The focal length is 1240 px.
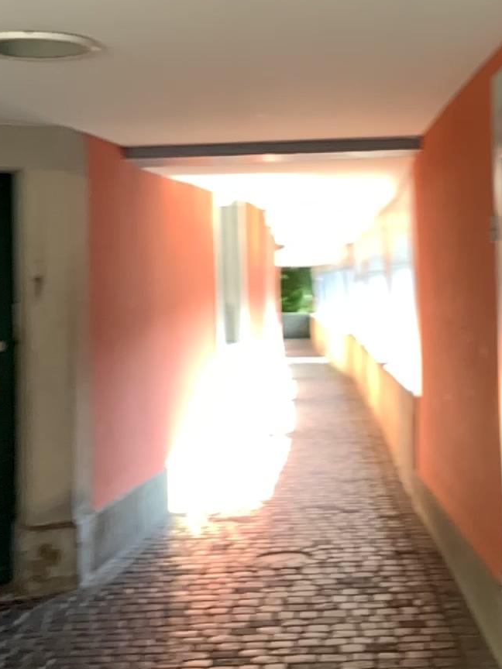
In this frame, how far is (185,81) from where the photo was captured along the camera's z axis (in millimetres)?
4600

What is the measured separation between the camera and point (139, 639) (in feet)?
15.3

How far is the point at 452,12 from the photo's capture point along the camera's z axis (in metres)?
3.48

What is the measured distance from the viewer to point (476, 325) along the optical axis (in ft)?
16.1

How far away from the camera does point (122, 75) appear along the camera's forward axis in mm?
4391

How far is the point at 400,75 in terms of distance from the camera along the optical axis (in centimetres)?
457
